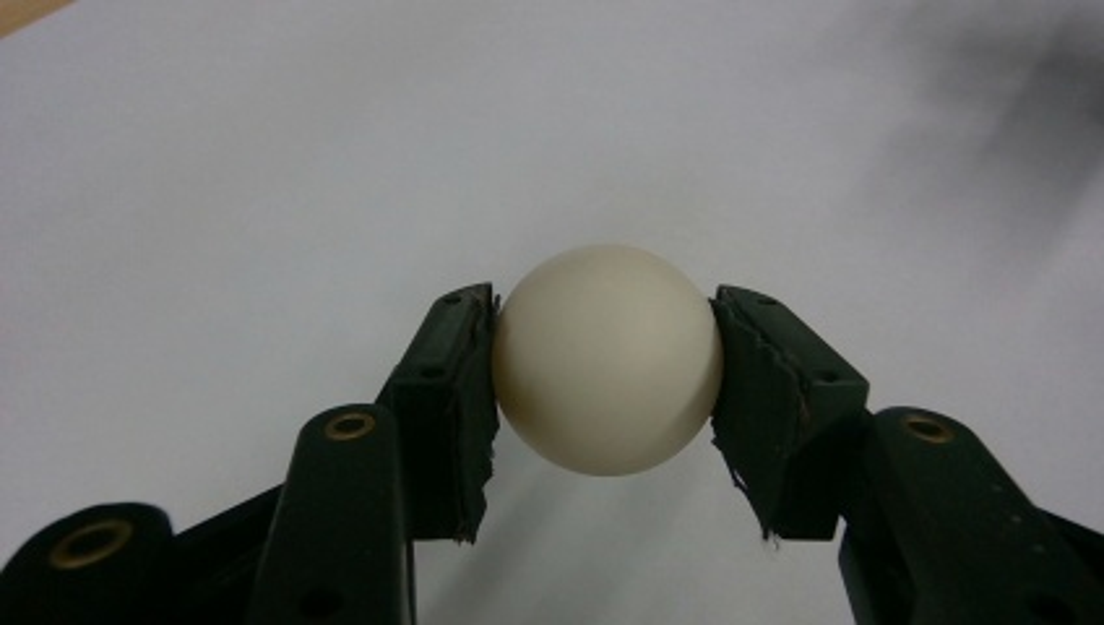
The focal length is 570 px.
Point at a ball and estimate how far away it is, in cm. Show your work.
Pixel: (607, 337)
Edges: (606, 246), (606, 475)
Span in pixels = 475 - 246 = 229 px
Real span ≈ 3.3 cm
Depth = focal length × real span / span in pixels = 570 × 3.3 / 229 = 8.2 cm
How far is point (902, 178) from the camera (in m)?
0.231
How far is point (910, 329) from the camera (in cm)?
19.8
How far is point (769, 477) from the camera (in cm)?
7.0
